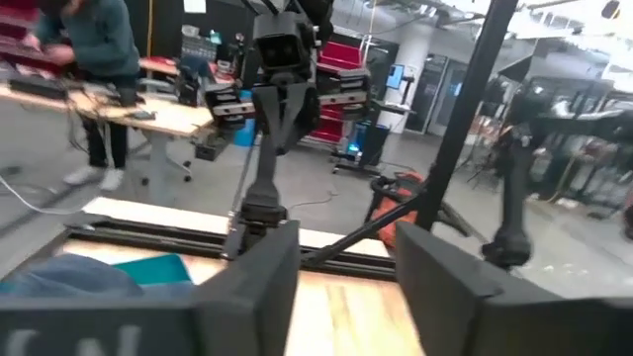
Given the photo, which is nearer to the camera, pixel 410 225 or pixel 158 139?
pixel 410 225

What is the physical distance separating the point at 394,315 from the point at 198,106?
7.681ft

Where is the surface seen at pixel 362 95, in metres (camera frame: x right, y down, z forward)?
(0.048, -0.094, 0.352)

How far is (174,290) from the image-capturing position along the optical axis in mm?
479

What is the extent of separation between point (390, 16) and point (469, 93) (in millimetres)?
4738

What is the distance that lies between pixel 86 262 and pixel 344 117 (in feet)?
1.302

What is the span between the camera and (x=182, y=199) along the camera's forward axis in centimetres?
276.9

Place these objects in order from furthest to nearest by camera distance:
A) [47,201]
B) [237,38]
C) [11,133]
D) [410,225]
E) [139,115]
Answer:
[237,38], [11,133], [47,201], [139,115], [410,225]

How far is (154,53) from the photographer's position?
15.378 feet

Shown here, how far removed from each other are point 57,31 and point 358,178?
3.303m

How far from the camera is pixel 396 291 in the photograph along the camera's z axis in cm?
73.9

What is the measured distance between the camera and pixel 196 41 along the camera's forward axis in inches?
183.90

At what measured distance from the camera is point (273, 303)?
0.071 m

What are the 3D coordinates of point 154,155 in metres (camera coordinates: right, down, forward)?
(-1.214, -0.188, 2.354)

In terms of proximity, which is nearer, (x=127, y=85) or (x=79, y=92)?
(x=79, y=92)

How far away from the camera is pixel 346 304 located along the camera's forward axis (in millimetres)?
656

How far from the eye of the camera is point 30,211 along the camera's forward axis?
2141 mm

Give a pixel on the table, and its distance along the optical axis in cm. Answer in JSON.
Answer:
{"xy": [178, 117], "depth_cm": 205.4}
